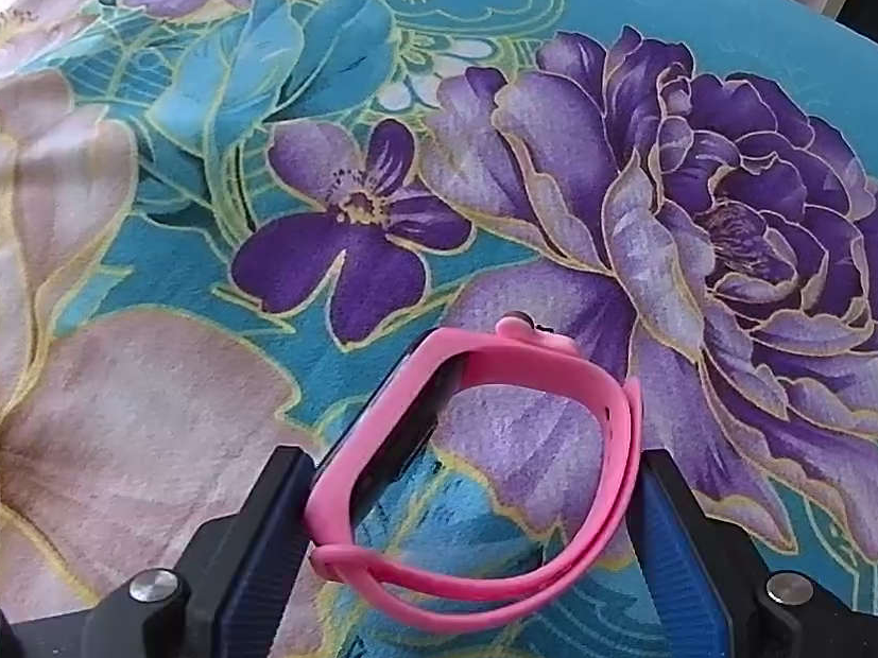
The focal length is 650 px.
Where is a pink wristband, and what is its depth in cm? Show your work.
Pixel: (519, 356)
Opposite edges: (367, 407), (598, 555)
Size in pixels = sqrt((598 - 367)^2 + (555 - 407)^2) = 274 px
Physical size ≈ 4.8 cm
Depth = focal length * physical size / size in pixels = 650 * 4.8 / 274 = 11.4 cm
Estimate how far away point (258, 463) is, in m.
0.139
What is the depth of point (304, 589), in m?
0.125
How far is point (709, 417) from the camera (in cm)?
16.2
